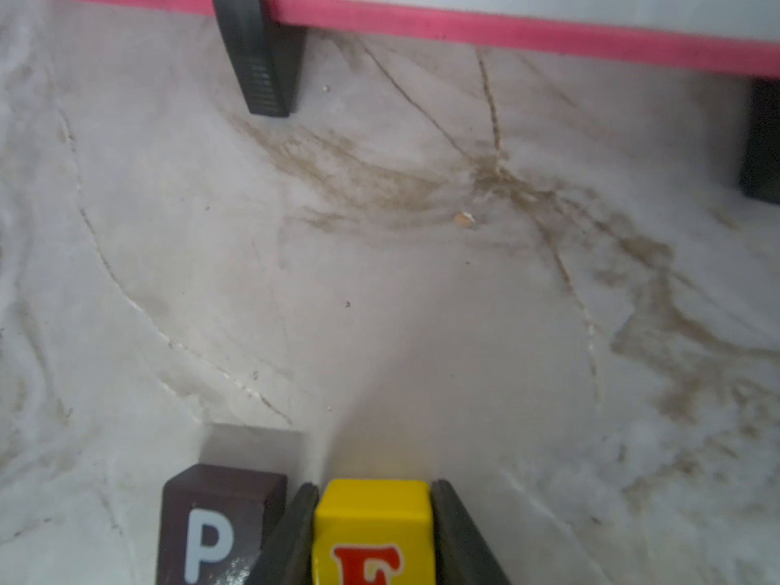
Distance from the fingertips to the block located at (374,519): 1.7 centimetres.
